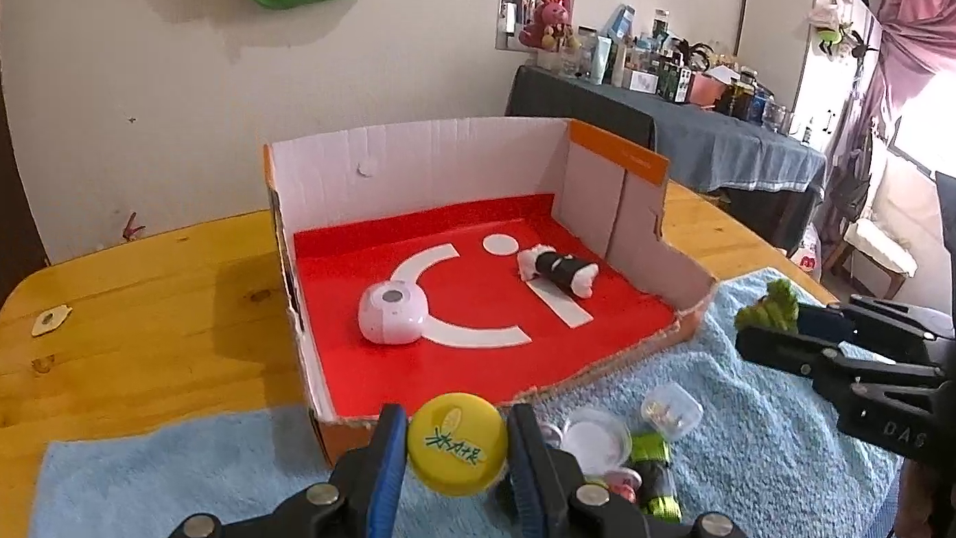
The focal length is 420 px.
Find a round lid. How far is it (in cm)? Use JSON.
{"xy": [456, 443], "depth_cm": 11.7}
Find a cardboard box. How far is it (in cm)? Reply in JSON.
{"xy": [475, 259], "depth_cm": 37.1}
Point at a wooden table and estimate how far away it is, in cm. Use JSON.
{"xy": [134, 313], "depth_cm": 29.7}
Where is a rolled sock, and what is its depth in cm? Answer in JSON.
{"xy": [557, 270], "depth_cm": 33.1}
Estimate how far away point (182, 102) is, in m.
0.995
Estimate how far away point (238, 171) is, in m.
1.209
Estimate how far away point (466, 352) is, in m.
0.278
